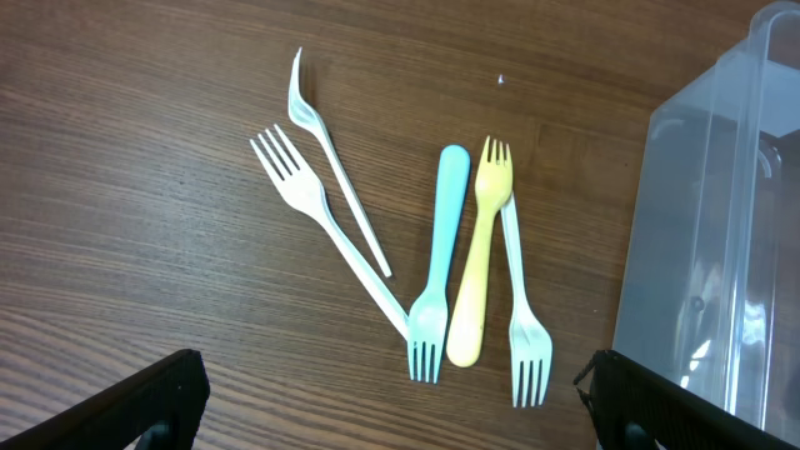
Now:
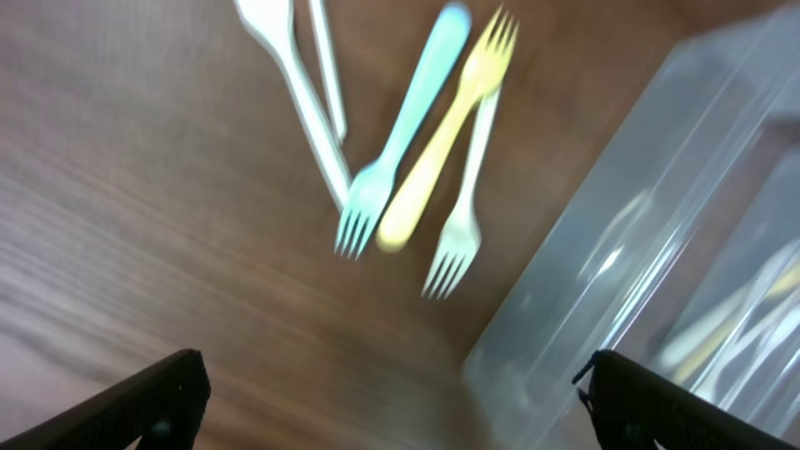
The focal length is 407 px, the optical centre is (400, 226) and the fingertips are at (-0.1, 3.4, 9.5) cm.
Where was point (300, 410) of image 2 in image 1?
out of view
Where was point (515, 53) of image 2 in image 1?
[514, 162]
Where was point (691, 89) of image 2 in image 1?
[684, 143]
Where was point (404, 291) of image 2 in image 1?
[493, 410]
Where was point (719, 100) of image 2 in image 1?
[711, 143]
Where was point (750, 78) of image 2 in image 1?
[726, 116]
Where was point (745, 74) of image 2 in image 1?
[720, 115]
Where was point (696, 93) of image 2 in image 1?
[689, 143]
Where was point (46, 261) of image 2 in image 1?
out of view
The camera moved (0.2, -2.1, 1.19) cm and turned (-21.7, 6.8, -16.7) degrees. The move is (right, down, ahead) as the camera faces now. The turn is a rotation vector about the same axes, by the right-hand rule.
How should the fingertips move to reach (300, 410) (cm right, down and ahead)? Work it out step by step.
In image 1: out of view, so can't triangulate
Depth by eye ≈ 27.6 cm
Right of the camera = (x - centre x) * depth / focal length = (300 - 400) * 27.6 / 407 = -6.8 cm
Down from the camera = (y - centre y) * depth / focal length = (410 - 226) * 27.6 / 407 = 12.5 cm
From the fingertips = (right, down, depth) - fingertips = (-6.8, 12.5, 27.6) - (-0.1, 3.4, 9.5) = (-6.7, 9.1, 18.1) cm
Between the fingers? no
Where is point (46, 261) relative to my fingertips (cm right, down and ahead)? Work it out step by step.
In image 1: out of view, so can't triangulate
Depth by eye ≈ 22.2 cm
Right of the camera ≈ -19.6 cm
Down from the camera ≈ 2.0 cm
From the fingertips = (right, down, depth) - fingertips = (-19.6, 2.0, 22.2) - (-0.1, 3.4, 9.5) = (-19.5, -1.4, 12.7) cm
Between the fingers? no
